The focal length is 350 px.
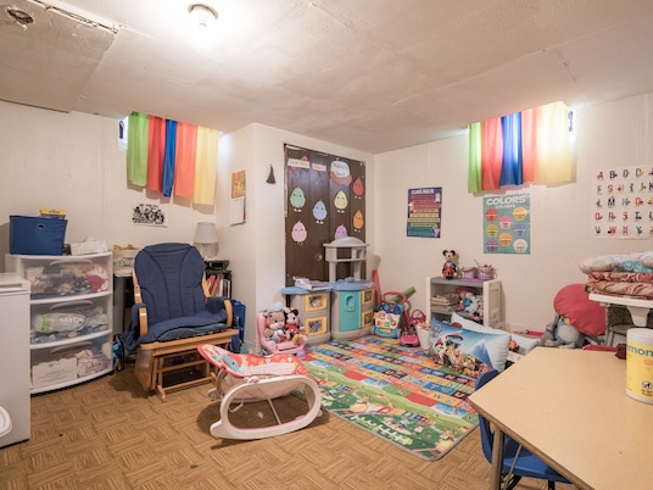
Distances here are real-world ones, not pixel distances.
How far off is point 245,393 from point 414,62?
253 centimetres

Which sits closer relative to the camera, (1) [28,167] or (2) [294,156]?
(1) [28,167]

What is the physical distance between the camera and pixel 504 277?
3671mm

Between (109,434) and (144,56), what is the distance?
94.5 inches

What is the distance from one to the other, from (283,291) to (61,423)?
2055 mm

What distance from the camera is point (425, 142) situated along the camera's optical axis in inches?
171

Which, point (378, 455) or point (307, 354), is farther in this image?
point (307, 354)

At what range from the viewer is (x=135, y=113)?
11.5 ft

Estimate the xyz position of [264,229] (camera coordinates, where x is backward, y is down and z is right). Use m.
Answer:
(-3.76, -0.16, -0.64)

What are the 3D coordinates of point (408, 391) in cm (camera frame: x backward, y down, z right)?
(-270, 113, 64)

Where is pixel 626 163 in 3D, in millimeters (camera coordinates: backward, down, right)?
(-2889, -685, 2544)

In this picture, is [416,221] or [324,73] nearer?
[324,73]

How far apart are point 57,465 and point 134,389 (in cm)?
96

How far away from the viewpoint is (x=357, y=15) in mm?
1890

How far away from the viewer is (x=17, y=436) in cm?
213

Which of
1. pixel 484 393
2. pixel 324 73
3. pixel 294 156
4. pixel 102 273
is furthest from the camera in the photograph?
pixel 294 156

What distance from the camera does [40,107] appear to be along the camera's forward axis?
3.22 m

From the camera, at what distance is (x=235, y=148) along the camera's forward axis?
13.0ft

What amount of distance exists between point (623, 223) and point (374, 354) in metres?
2.51

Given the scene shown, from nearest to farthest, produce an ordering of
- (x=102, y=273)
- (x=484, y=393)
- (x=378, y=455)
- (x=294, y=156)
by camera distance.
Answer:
(x=484, y=393)
(x=378, y=455)
(x=102, y=273)
(x=294, y=156)

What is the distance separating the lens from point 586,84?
8.67 feet

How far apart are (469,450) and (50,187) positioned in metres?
3.90

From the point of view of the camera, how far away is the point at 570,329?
2788mm
